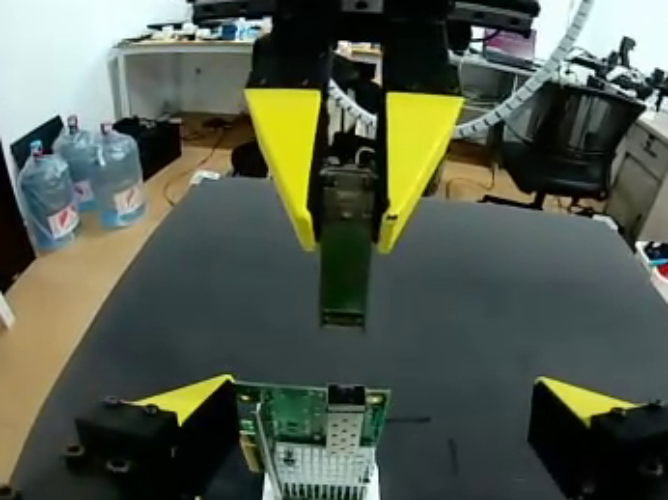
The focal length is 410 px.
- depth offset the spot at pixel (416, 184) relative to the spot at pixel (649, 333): -11 inches
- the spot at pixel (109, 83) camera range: 90 inches
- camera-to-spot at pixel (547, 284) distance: 17 inches
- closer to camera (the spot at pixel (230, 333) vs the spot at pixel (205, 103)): the spot at pixel (230, 333)
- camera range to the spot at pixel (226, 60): 112 inches
